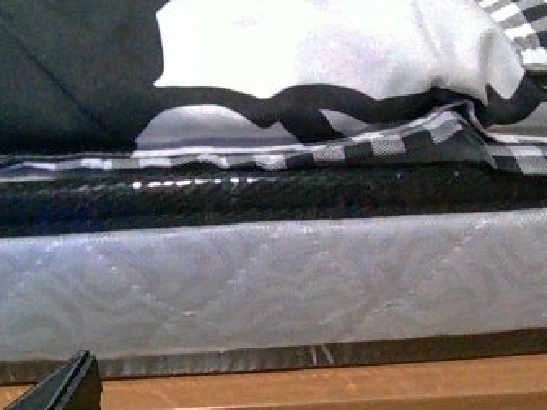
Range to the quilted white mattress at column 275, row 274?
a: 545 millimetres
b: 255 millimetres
b
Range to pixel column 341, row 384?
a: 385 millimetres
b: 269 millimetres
b
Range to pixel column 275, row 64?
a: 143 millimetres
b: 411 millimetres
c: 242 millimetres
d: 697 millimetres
c
